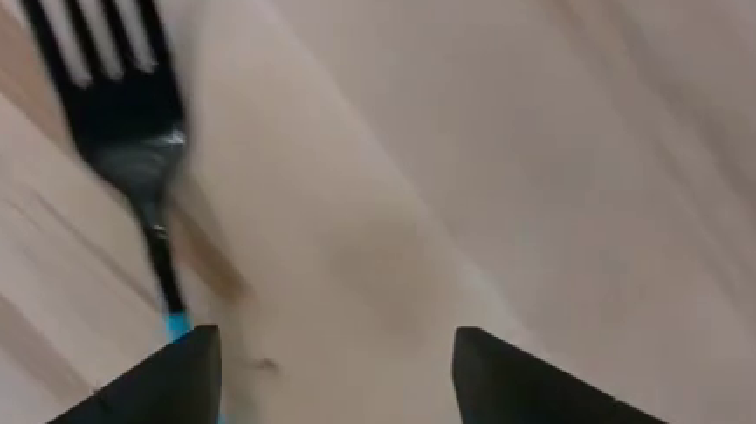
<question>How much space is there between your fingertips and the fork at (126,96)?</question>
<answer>roughly 7 cm</answer>
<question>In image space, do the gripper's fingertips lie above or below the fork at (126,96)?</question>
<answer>below</answer>
